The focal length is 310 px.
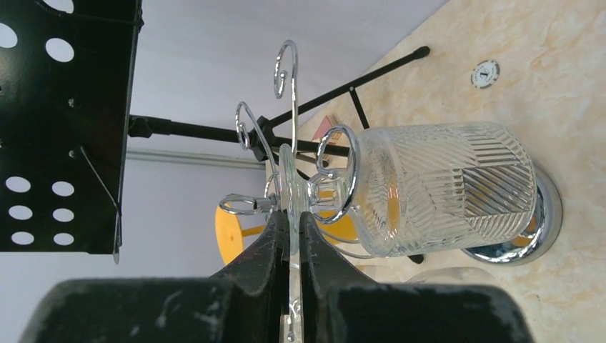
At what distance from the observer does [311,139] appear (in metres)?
0.857

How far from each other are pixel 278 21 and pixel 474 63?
0.324 metres

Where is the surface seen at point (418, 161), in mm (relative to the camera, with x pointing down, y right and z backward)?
(-5, 50, -133)

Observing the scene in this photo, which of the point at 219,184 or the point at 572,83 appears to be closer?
the point at 572,83

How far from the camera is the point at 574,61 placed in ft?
1.152

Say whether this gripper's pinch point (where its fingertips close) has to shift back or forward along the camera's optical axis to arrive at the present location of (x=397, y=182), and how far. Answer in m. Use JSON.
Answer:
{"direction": "back", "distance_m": 0.022}

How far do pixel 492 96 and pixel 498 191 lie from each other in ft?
1.206

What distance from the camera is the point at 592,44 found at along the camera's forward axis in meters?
0.339

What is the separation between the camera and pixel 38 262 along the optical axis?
2.608ft

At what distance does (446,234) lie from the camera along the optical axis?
0.439ft

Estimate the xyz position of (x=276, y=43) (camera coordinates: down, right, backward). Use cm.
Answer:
(-24.7, -5.1, -58.7)

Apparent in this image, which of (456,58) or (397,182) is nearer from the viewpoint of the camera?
(397,182)

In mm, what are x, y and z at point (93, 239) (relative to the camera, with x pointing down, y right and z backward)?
(92, -293, -428)

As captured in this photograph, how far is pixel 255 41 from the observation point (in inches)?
22.64

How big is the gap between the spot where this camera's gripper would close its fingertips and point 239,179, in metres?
1.013

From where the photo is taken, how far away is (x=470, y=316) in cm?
3.1

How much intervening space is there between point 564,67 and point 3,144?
0.637 metres

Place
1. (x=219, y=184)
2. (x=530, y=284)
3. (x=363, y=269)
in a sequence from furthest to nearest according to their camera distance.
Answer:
(x=219, y=184), (x=363, y=269), (x=530, y=284)

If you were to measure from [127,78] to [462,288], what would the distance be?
370 millimetres

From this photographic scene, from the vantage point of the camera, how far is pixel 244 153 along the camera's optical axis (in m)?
1.103

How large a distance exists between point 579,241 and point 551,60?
215 mm

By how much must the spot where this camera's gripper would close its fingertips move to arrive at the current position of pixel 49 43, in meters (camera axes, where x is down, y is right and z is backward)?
(-0.144, -0.237, -0.142)

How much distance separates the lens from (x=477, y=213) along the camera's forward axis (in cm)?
13.1

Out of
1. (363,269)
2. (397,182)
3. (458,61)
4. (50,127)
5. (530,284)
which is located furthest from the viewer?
(363,269)

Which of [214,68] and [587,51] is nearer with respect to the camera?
[587,51]

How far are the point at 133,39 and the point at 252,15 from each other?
26.7cm

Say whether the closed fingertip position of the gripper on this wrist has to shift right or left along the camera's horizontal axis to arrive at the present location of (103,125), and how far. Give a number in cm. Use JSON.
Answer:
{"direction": "left", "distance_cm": 22.1}
